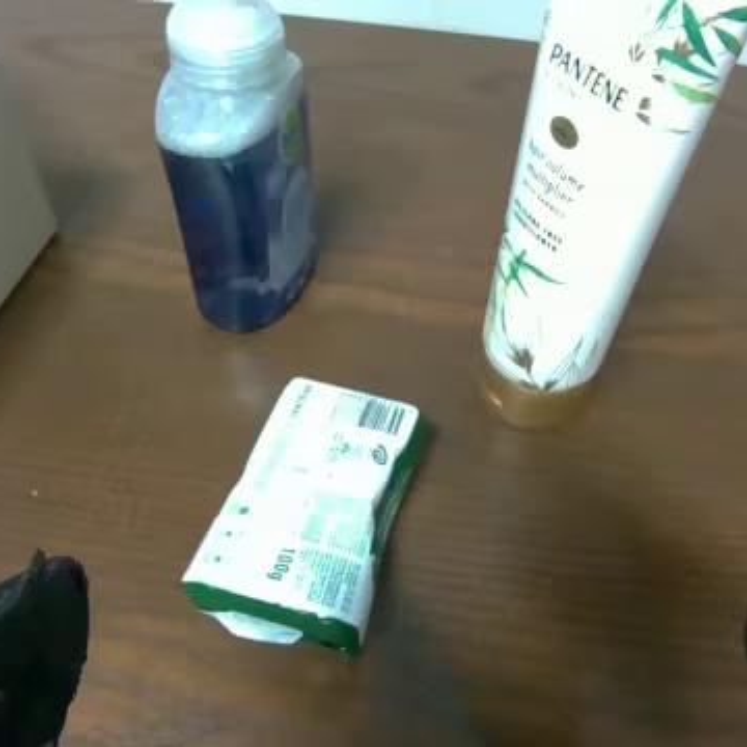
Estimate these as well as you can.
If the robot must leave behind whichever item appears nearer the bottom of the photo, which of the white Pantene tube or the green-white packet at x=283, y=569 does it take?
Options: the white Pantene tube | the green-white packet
the white Pantene tube
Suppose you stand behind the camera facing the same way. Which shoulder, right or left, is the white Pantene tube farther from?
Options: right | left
left
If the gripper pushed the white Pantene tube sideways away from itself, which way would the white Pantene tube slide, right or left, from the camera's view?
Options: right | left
right
